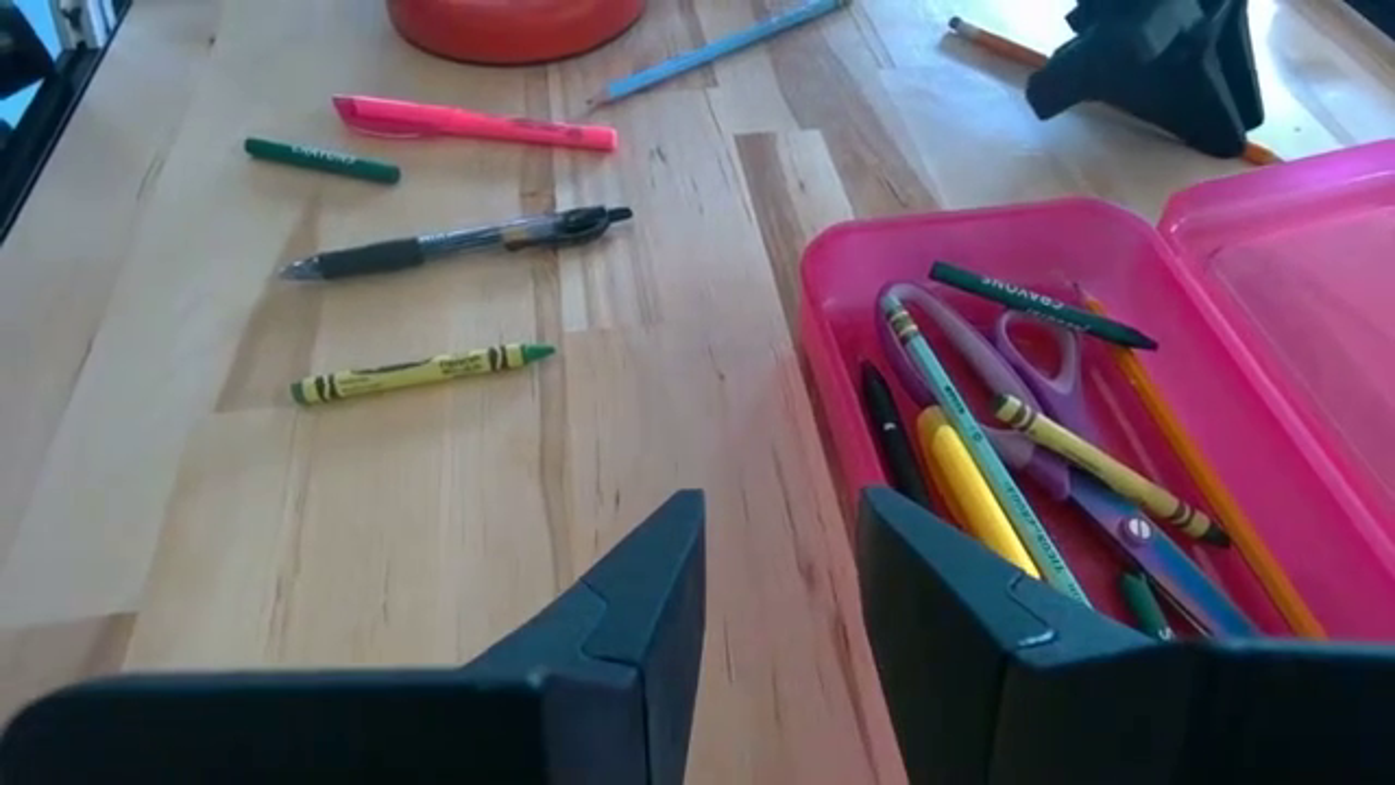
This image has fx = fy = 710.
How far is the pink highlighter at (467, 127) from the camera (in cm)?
33.6
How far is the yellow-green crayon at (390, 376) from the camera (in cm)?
24.6
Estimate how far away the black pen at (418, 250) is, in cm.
28.4
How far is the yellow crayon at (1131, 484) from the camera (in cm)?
23.1
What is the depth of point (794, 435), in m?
0.25
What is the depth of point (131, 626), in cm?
20.7
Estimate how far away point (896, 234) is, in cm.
26.5
